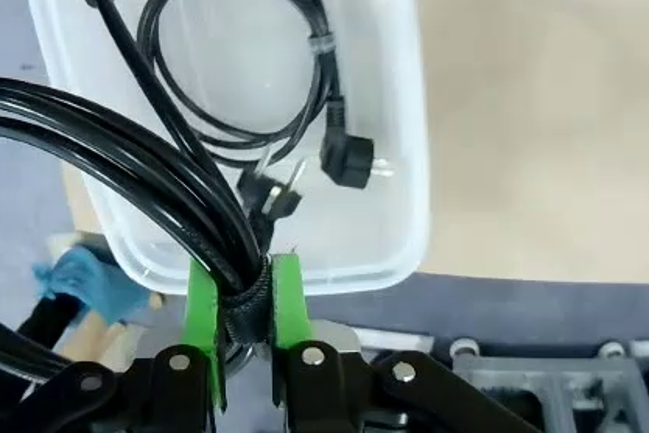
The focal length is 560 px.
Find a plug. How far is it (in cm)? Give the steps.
Pixel: (347, 153)
Edge pixels: (322, 142), (372, 142)
Size in pixels = 372 - 322 = 50 px
Physical size: about 3.5 cm
Distance = focal length * physical size / size in pixels = 560 * 3.5 / 50 = 39.2 cm
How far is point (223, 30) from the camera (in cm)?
40.6
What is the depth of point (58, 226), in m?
1.750
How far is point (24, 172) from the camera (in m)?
1.690
